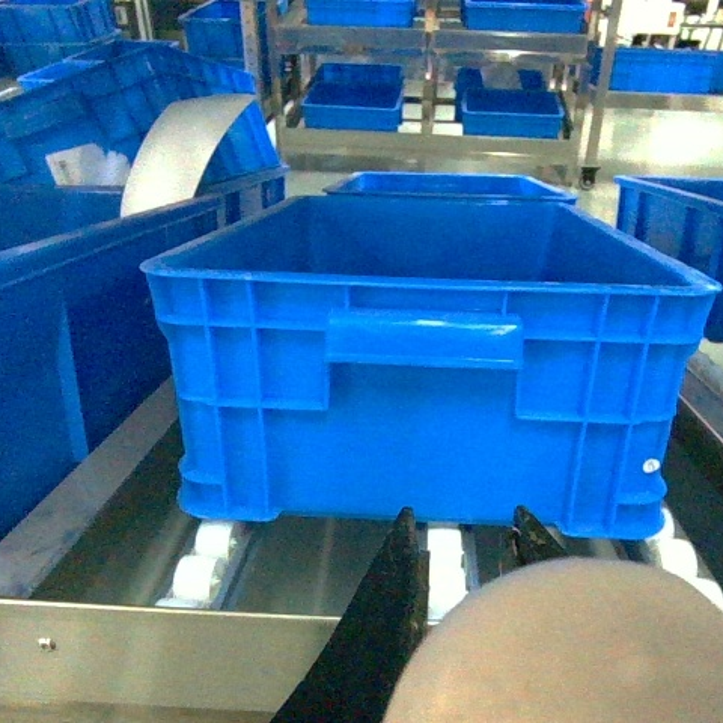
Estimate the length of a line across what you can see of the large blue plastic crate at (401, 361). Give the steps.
Physical size ≈ 28.4 cm
Opposite edges: (171, 350), (681, 375)
Size in pixels = √((681 − 171)² + (375 − 350)²) = 511 px
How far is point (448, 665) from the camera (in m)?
0.064
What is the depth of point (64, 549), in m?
0.339
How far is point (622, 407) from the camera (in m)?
0.342
